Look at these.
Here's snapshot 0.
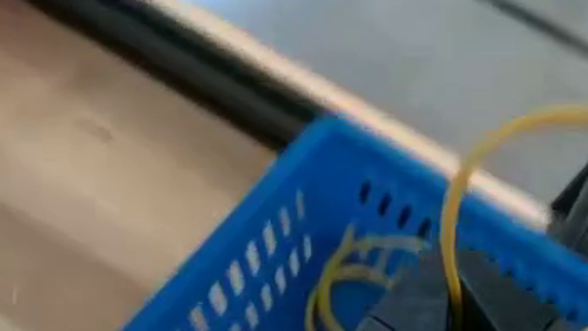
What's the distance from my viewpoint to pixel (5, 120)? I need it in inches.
8.9 in

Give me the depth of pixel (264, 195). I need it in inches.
5.7 in

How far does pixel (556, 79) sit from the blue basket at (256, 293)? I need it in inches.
59.3 in

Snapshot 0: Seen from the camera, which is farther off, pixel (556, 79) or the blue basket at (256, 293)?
pixel (556, 79)

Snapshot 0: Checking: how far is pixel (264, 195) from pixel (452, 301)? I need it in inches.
2.9 in

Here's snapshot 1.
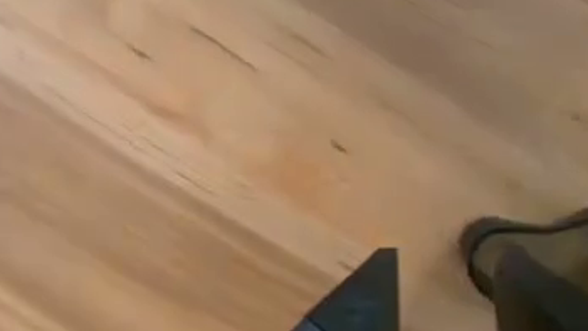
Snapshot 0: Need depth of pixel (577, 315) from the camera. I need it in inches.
5.6 in

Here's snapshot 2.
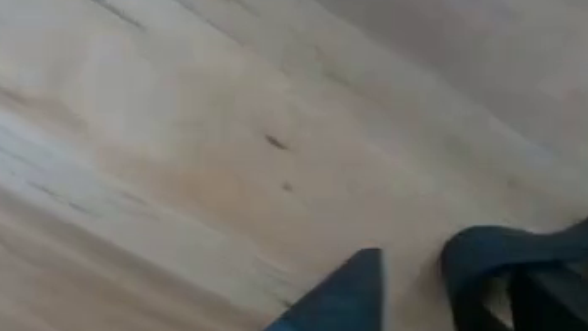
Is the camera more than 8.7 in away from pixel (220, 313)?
nope

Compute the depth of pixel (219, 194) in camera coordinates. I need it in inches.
4.2 in

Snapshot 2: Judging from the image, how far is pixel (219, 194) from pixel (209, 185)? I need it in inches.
0.1 in

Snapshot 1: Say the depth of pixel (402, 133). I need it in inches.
5.8 in

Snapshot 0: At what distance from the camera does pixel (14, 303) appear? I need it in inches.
7.4 in

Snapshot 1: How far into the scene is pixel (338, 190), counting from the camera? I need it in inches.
5.9 in

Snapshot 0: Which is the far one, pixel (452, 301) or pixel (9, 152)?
pixel (9, 152)

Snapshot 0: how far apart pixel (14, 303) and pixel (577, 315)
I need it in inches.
6.7 in

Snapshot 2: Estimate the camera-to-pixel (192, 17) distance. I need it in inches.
4.1 in

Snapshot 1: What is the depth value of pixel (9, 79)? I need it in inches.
6.2 in

